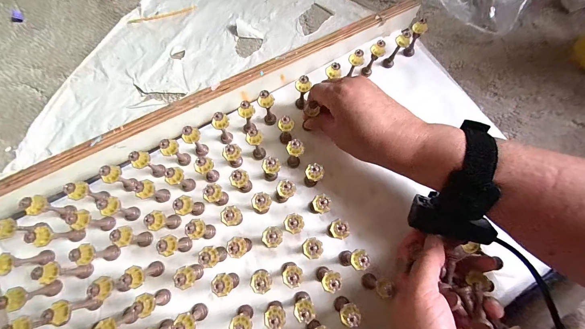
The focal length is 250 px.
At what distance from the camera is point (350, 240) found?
0.933 feet

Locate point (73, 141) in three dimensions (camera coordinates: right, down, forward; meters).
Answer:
(-0.274, -0.029, 0.315)

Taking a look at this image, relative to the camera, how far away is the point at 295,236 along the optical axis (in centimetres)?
28.3

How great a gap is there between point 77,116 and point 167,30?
172 millimetres

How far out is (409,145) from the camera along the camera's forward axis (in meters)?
0.220

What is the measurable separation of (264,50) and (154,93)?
0.165 m

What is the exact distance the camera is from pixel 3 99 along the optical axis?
1.089ft

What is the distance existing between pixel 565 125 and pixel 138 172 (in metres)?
0.567

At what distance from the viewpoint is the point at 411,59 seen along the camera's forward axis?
0.361 m

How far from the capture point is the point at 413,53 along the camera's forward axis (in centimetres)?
36.0

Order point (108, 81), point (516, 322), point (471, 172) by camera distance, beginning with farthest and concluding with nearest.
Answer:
point (108, 81)
point (516, 322)
point (471, 172)

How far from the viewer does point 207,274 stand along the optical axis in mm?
267

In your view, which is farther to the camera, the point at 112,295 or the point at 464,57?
the point at 464,57

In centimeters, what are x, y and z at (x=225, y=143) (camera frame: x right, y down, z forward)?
(-8.3, -2.6, 31.2)

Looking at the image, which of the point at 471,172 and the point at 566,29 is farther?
the point at 566,29

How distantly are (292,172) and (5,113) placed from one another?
37.8 centimetres

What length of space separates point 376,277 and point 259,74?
0.264m

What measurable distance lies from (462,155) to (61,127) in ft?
1.464

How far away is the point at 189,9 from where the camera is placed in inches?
15.17

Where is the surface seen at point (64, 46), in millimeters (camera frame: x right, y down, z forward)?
(-328, -169, 363)

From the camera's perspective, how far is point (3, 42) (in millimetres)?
362

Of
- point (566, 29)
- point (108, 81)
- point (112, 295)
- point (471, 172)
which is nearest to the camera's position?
point (471, 172)

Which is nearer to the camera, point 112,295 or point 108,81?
point 112,295
